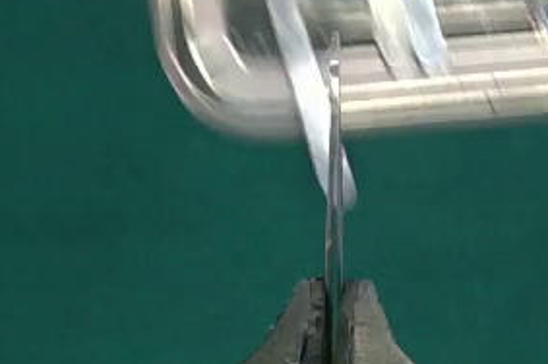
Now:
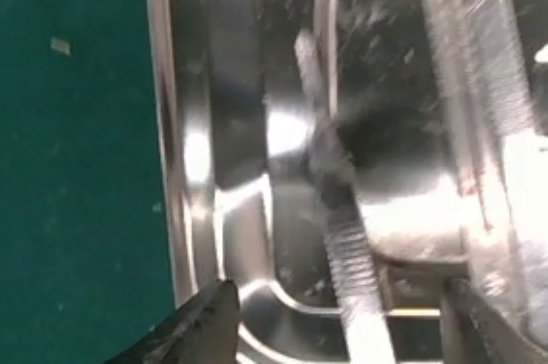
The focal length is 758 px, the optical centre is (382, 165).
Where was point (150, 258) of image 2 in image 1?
[131, 20]
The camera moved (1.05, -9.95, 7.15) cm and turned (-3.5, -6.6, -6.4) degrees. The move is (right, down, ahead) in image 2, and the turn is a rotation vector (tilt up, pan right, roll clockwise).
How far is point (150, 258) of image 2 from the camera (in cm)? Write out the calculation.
In image 1: (131, 20)
Lens distortion: small
With the camera's turn undone = (131, 20) rotated by (3.5, 6.6, 6.4) degrees = (241, -46)
Parallax in y = -46 − 258 = -304 px
Pixels from centre = -46 − 165 = -211 px
Depth = (focal length × move down − pixels from centre × move ahead) ÷ parallax = (758 × (-9.95) − (-211) × 7.15) ÷ (-304) = (-7542.1 − (-1508.65)) ÷ (-304) = -6033.45 ÷ (-304) = 19.8 cm
